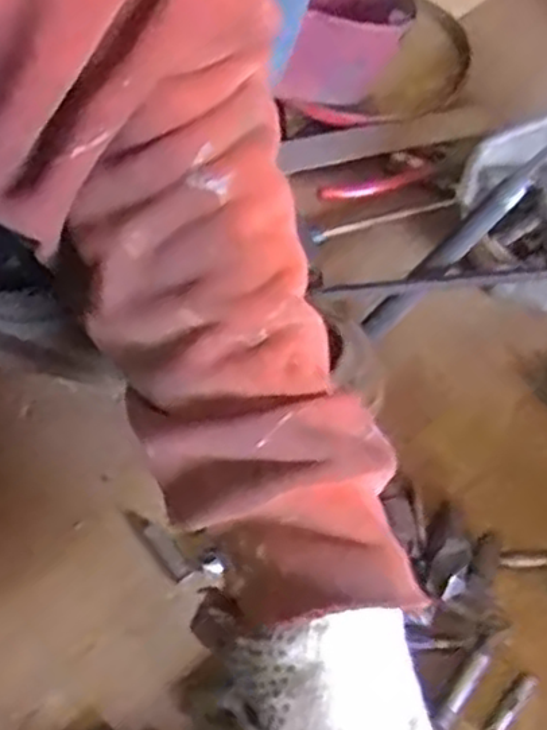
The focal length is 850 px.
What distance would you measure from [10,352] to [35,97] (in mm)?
239

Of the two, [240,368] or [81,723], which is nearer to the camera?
[240,368]

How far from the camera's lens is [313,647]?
28.5 centimetres

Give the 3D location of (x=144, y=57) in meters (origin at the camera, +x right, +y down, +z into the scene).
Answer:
(-0.040, -0.096, 0.282)

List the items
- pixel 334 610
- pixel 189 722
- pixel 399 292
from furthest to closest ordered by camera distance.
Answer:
1. pixel 399 292
2. pixel 189 722
3. pixel 334 610

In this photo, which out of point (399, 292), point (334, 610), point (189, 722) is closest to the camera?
point (334, 610)

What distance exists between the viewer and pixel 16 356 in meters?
0.503

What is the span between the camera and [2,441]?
1.765 ft

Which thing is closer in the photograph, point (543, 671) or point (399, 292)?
point (543, 671)

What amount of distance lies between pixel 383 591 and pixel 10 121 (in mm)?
204

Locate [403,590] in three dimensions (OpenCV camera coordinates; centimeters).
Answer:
(4.8, 8.3, 30.2)

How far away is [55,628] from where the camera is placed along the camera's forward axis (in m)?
0.474

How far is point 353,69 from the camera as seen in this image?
0.680 metres

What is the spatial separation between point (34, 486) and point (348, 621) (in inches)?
11.30

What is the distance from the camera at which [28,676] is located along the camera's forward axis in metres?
0.456

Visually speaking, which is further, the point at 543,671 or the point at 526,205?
the point at 526,205

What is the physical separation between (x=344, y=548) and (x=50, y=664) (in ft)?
0.790

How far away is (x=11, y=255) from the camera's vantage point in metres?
0.462

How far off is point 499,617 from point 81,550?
248mm

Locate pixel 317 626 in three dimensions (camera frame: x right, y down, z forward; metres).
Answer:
(0.015, 0.092, 0.290)

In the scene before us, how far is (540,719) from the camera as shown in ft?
1.432

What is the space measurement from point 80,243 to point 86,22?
81mm

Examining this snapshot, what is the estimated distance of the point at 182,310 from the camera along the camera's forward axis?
0.309m
